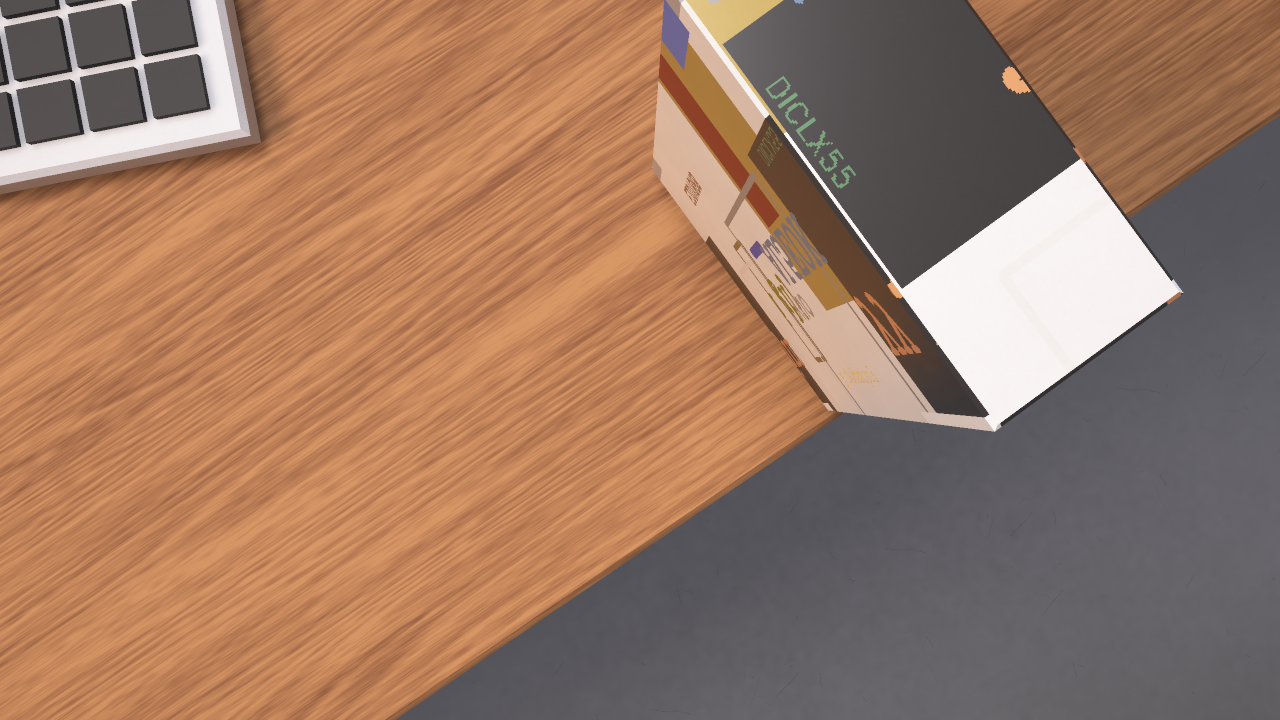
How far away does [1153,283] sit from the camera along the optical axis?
196 mm

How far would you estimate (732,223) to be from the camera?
297 mm

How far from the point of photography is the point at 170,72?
0.352 metres

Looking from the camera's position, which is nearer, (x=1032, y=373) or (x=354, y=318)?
(x=1032, y=373)

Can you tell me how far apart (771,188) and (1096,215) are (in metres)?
0.060

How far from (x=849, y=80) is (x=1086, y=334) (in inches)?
2.23

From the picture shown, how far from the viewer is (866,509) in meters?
1.181

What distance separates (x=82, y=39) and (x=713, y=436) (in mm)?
221

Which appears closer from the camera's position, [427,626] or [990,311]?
[990,311]

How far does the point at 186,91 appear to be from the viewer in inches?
13.84

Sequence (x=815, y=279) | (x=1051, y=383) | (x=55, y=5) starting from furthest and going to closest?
(x=55, y=5) > (x=815, y=279) > (x=1051, y=383)

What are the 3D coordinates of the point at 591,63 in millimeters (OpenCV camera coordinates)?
(-15, -91, 369)

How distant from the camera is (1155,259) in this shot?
19.6 cm

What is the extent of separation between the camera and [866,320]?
0.229 metres

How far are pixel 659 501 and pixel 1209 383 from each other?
0.991 meters

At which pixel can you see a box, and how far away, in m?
[896, 203], 0.196 m

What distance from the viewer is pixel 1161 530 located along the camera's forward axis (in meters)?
1.182

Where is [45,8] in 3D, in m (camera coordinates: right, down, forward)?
(-0.175, -0.103, 0.352)
